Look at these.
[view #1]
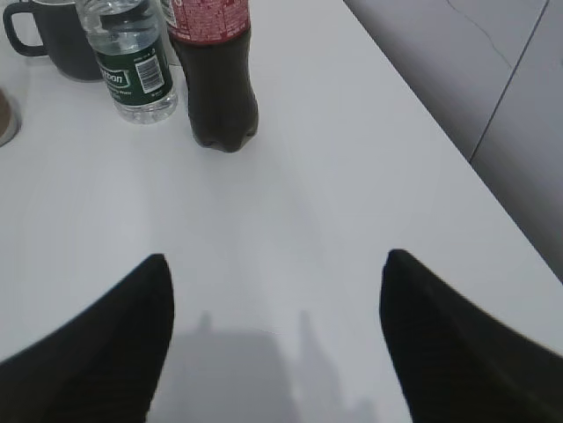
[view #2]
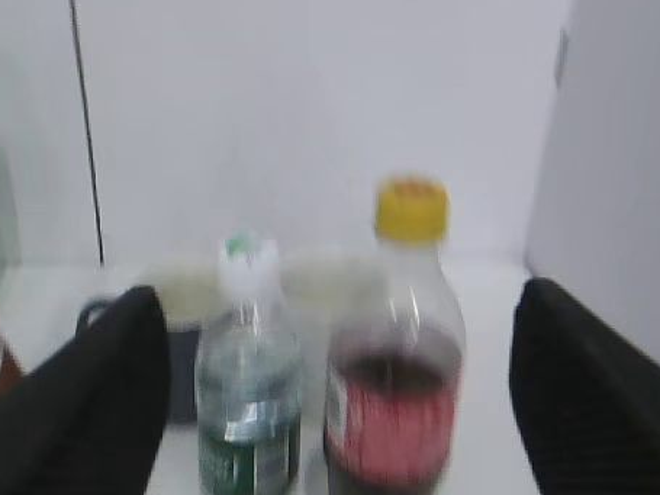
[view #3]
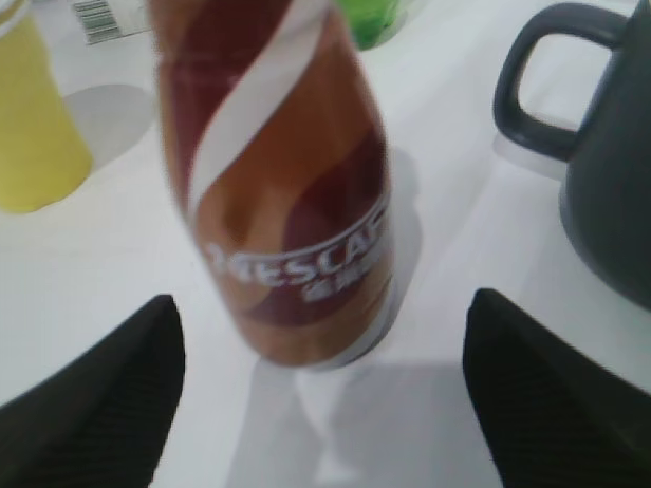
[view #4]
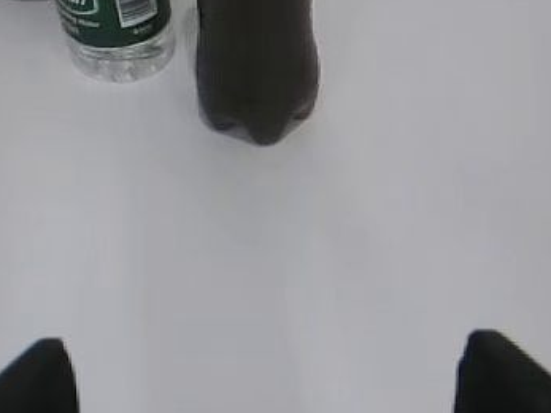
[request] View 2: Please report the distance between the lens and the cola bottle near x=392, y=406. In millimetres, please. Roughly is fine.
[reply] 305
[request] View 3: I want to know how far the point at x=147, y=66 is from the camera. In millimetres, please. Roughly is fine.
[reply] 267
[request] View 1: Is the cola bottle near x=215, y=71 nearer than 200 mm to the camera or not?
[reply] no
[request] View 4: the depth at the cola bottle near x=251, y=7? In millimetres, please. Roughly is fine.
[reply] 313
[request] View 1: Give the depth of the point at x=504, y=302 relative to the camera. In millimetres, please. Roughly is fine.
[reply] 286
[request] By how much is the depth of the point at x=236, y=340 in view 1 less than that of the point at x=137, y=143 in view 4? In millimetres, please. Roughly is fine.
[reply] 98
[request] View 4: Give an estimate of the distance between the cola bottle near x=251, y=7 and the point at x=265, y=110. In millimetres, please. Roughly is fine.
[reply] 53
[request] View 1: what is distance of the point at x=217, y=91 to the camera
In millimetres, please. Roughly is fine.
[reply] 321
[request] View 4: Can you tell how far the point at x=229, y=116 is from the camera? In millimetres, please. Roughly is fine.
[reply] 358
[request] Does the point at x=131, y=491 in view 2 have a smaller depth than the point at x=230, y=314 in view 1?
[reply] yes
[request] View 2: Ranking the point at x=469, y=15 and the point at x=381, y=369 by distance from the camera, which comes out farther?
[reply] point at x=469, y=15
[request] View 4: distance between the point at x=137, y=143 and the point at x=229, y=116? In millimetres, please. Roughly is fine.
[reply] 47
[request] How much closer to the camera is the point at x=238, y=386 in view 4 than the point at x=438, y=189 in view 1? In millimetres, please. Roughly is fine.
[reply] 50
